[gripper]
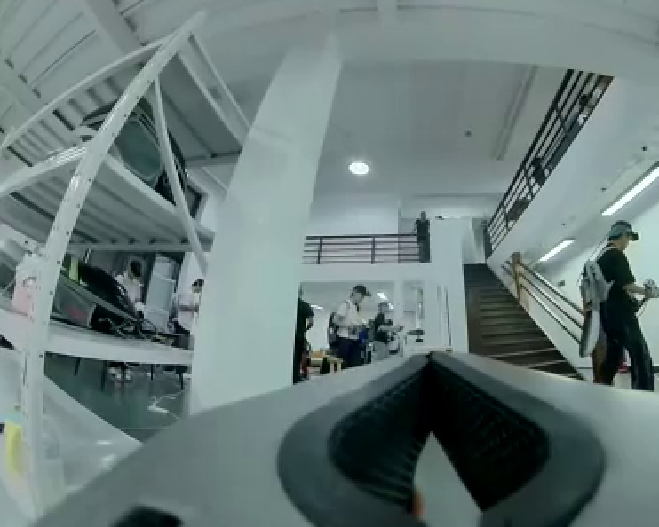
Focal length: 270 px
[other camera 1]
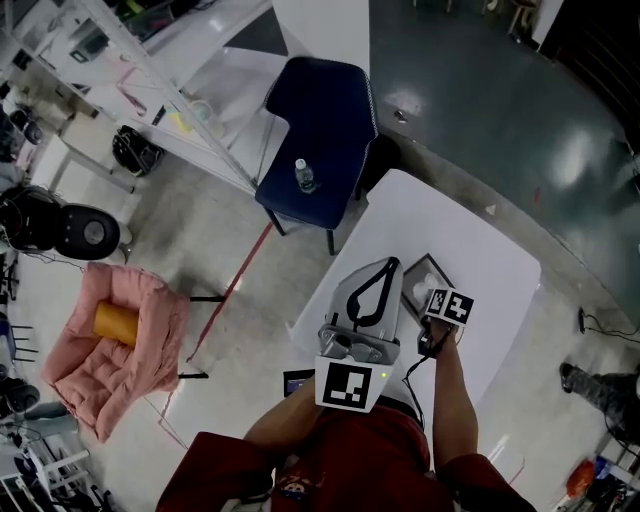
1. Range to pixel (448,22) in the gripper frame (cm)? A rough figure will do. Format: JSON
{"value_cm": 107}
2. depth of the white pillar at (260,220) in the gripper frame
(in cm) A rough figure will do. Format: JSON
{"value_cm": 88}
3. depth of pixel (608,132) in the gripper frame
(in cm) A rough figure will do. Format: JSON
{"value_cm": 147}
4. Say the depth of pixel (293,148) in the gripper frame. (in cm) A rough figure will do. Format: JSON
{"value_cm": 96}
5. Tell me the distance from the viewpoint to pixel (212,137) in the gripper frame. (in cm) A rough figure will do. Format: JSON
{"value_cm": 129}
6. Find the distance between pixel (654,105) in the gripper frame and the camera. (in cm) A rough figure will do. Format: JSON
{"value_cm": 94}
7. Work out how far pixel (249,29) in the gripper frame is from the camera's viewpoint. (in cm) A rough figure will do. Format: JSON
{"value_cm": 149}
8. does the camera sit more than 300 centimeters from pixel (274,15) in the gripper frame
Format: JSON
{"value": false}
